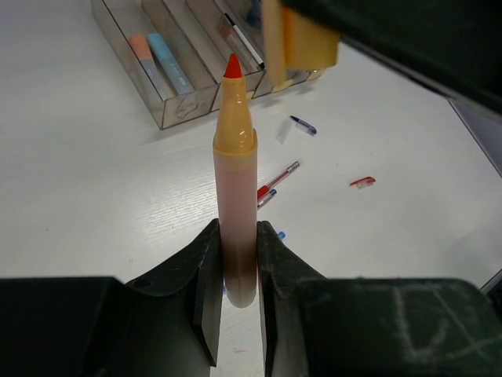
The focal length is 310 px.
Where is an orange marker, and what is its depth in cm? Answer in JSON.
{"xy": [236, 141], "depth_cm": 9.3}
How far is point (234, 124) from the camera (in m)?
0.092
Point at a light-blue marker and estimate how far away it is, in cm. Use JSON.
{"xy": [178, 78], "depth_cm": 43.7}
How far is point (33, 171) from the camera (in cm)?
34.0
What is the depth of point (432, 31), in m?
0.070
